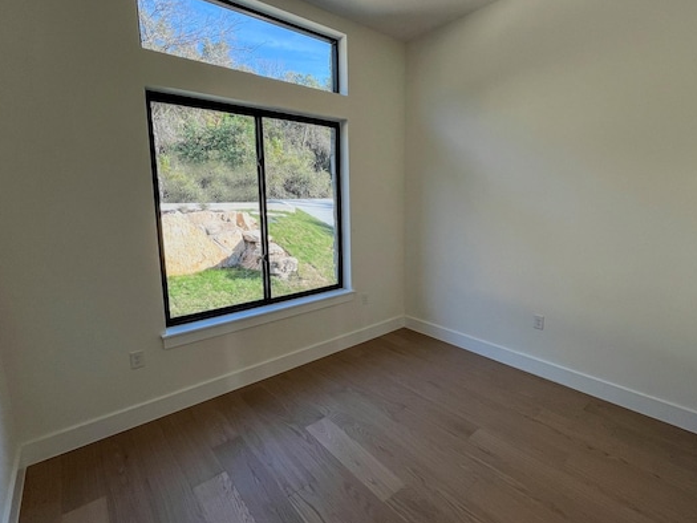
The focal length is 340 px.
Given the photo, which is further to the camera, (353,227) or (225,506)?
(353,227)

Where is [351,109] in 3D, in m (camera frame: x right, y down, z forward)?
(0.02, -1.33, 2.85)

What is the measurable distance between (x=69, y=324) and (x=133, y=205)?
0.72 m

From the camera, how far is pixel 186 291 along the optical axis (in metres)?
2.32

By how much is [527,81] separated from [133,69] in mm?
2607

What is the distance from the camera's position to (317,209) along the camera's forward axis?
2.95m

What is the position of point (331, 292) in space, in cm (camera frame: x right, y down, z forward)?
(-16, 27, 308)

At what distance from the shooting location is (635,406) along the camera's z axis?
7.18 feet

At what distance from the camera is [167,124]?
2.10m

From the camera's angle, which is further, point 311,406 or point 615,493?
point 311,406

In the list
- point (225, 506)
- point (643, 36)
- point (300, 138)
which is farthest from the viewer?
point (300, 138)

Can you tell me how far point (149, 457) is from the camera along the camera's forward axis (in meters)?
1.87

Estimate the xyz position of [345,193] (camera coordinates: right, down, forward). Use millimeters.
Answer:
(-22, -629, 3004)

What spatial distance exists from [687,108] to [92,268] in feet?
11.2

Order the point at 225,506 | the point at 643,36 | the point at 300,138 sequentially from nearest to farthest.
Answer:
the point at 225,506, the point at 643,36, the point at 300,138

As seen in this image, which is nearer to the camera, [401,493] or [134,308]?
[401,493]

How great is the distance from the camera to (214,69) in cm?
209

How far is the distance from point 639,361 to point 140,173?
10.8ft

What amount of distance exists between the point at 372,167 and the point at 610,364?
7.70 ft

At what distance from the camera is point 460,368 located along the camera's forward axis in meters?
2.76

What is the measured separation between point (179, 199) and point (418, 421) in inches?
82.3

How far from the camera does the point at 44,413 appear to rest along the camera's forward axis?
1835 millimetres

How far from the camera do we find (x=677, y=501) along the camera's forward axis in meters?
1.56
